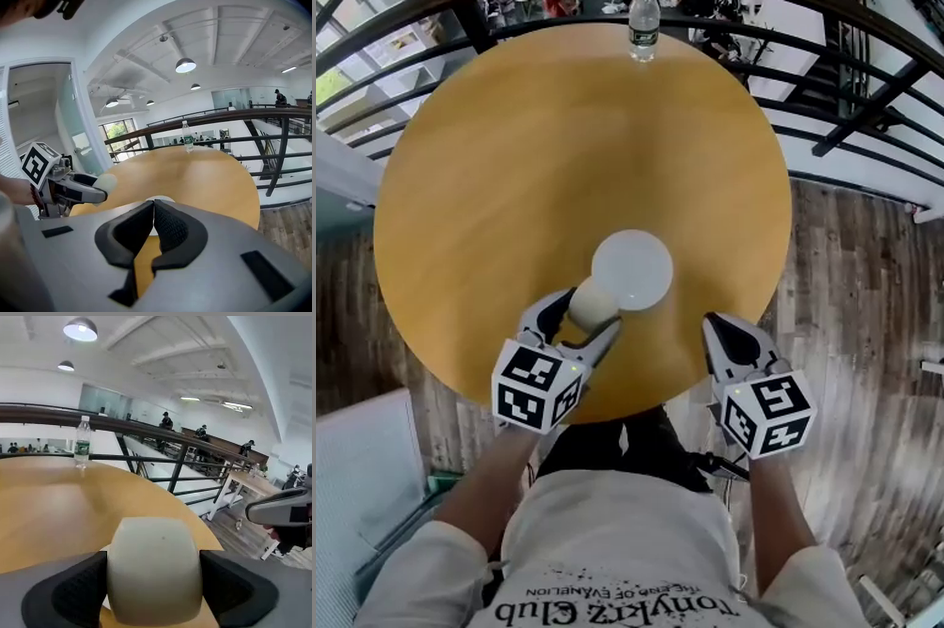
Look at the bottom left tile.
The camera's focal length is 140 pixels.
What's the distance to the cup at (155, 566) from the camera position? The range from the camera to the cup at (155, 566) is 0.08 m.
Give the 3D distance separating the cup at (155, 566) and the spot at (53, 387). The Euclidean distance from the cup at (155, 566) to the spot at (53, 387) measures 6.34 m.
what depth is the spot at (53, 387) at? The distance from the camera to the spot at (53, 387) comes out to 4.13 m.
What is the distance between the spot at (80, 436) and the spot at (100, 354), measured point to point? The vector from the spot at (80, 436) to the spot at (100, 354) has a length of 6.22 m.
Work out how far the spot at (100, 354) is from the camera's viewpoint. The picture puts the spot at (100, 354) at a depth of 4.47 m.
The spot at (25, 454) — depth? Seen from the camera, the spot at (25, 454) lies at a depth of 0.56 m.
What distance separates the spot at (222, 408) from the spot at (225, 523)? A string stretched from the spot at (222, 408) to the spot at (225, 523) would measure 5.62 m.
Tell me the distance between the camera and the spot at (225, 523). From the lens, the spot at (225, 523) is about 1.93 m away.
